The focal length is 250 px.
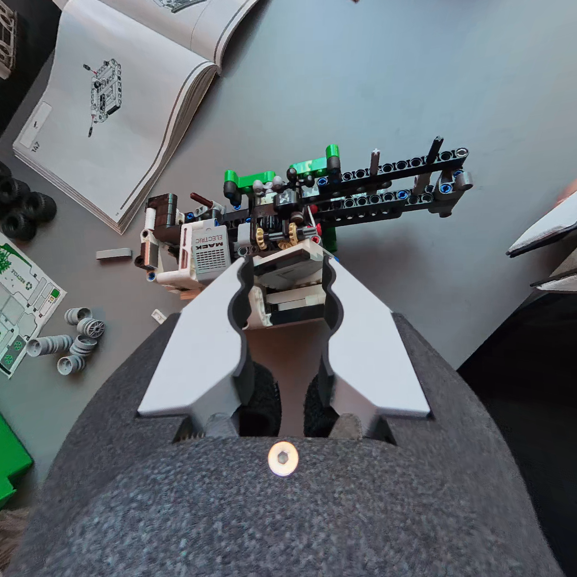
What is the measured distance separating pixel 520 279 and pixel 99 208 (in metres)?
0.39

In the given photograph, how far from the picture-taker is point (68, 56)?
25.8cm

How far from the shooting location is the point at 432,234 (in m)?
0.21

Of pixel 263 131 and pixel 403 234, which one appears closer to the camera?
pixel 403 234

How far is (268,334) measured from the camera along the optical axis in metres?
0.23

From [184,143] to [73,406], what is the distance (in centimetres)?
29.5

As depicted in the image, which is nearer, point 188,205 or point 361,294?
point 361,294

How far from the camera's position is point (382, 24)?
221 mm

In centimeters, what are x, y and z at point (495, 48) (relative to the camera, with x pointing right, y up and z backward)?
(17.2, 20.0, -20.5)

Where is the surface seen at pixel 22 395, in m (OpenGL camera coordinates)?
(-0.290, -0.116, -0.269)

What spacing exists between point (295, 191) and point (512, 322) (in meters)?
0.20

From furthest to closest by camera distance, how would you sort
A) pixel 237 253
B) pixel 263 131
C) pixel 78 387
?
1. pixel 78 387
2. pixel 263 131
3. pixel 237 253

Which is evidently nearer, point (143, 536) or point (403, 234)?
point (143, 536)

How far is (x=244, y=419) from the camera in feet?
0.73

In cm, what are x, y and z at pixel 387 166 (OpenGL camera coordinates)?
(6.0, 7.5, -15.0)

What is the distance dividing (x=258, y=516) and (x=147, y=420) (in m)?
0.03

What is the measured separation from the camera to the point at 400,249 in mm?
212

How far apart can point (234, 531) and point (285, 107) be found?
0.29 meters

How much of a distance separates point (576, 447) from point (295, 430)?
0.633 ft

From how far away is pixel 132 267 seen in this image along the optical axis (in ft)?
0.83

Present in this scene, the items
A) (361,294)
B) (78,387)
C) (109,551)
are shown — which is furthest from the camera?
(78,387)

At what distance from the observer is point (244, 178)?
158mm

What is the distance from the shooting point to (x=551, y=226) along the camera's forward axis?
141mm
